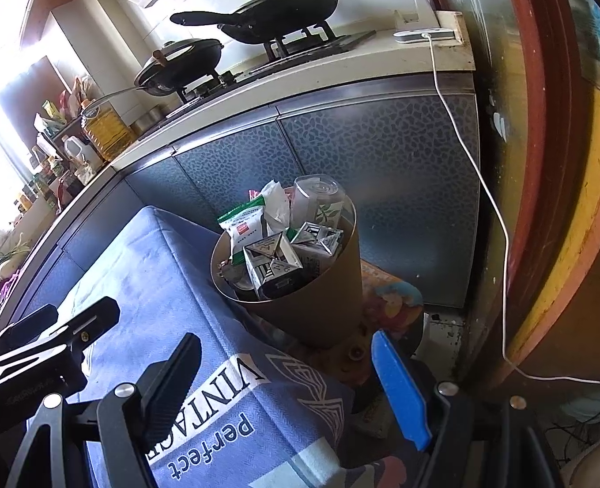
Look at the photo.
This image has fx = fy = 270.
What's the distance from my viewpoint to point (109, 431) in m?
0.046
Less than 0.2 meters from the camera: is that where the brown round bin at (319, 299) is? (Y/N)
N
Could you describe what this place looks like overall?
This is a lived-in kitchen with a gas stove and dark pans on a long counter above cabinets. A brown bin full of packaging sits below, next to something covered with a blue cloth. Bottles and other items crowd the far end of the counter, and black gripper fingers show at the bottom.
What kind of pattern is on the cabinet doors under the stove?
A mottled, spotted pattern
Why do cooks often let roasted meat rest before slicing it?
Resting helps the meat hold on to its juices when it is cut.
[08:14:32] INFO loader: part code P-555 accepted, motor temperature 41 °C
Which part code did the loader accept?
P-555
